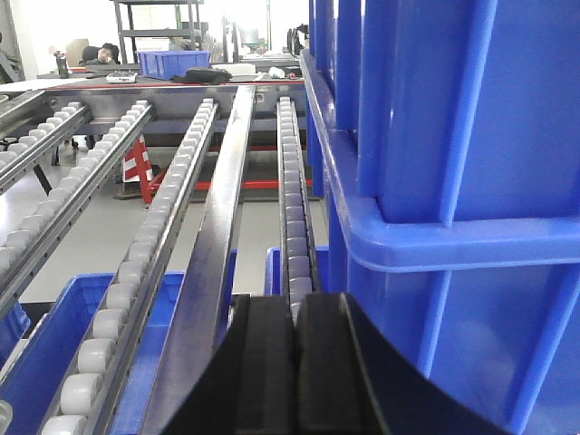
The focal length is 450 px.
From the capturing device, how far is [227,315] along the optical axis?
1.178ft

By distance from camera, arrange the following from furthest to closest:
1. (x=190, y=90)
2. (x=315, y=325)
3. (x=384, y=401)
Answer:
(x=190, y=90) > (x=315, y=325) > (x=384, y=401)

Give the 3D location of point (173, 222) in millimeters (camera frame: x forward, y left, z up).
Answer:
(578, 150, -25)

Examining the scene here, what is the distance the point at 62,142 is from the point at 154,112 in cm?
21.4

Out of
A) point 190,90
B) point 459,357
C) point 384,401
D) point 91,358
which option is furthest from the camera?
point 190,90

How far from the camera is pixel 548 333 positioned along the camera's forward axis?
0.778 ft

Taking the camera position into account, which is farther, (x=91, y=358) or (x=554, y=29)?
(x=91, y=358)

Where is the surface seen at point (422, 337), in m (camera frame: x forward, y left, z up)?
(0.243, -0.071, -0.073)

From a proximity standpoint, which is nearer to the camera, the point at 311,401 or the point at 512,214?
the point at 311,401

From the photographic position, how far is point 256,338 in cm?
9.6

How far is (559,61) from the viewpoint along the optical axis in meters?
0.193

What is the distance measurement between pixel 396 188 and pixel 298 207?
0.400 meters

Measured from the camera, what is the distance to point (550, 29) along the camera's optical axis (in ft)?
0.604

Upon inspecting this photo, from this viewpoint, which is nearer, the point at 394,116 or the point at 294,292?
the point at 394,116

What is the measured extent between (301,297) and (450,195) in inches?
10.01

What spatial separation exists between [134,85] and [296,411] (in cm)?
112.9

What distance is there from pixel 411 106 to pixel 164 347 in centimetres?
23.3

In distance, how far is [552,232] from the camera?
206 mm

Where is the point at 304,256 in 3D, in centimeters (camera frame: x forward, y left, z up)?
(50.9, -1.7, -6.1)

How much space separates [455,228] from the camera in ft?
0.692

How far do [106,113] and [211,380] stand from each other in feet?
3.563

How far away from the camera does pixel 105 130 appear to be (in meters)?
1.063

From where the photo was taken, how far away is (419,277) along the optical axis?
0.225 metres
